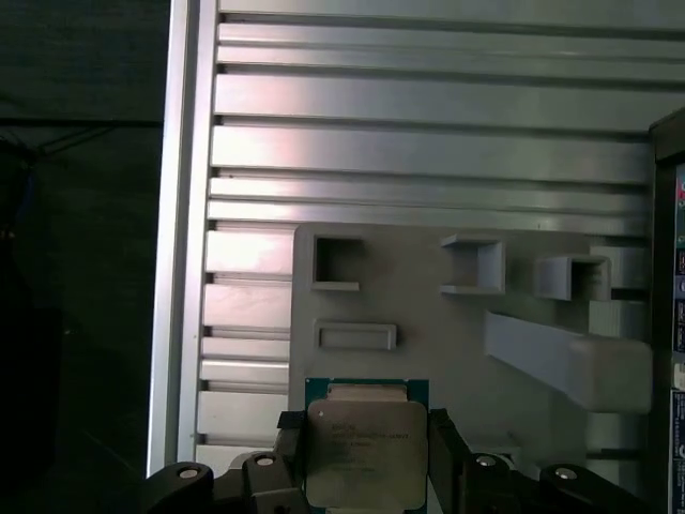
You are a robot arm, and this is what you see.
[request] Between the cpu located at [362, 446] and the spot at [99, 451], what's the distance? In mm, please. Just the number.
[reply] 1278
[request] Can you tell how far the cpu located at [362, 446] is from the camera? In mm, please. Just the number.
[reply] 149
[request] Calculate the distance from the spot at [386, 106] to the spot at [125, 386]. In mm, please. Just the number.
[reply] 1130
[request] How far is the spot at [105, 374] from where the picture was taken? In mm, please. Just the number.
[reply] 1151
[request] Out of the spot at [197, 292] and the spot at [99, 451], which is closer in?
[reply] spot at [197, 292]
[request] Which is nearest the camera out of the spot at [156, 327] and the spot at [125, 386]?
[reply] spot at [156, 327]
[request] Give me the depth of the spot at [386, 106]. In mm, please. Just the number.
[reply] 321
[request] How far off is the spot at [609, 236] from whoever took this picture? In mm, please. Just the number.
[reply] 319
